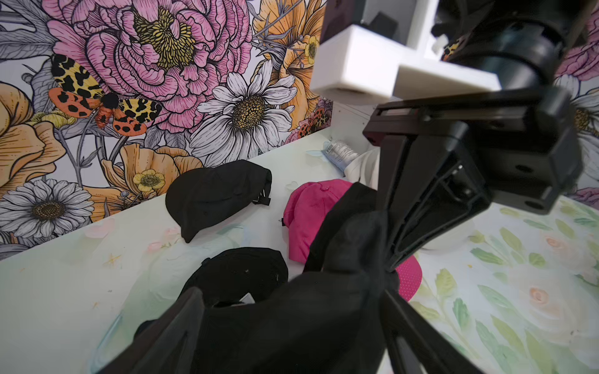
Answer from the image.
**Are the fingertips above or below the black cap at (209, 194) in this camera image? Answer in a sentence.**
In the camera image, the fingertips are below the black cap at (209, 194).

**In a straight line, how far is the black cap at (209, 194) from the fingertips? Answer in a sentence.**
The Euclidean distance from the gripper fingertips to the black cap at (209, 194) is 35.8 cm.

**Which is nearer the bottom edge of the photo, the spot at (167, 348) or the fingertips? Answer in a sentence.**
The spot at (167, 348) is nearer the bottom of the photo than the fingertips.

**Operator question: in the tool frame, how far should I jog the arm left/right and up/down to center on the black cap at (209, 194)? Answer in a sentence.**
In the gripper frame, pointing the fingers straight at the black cap at (209, 194) calls for a shift of 16.4 cm left and 12.0 cm down.

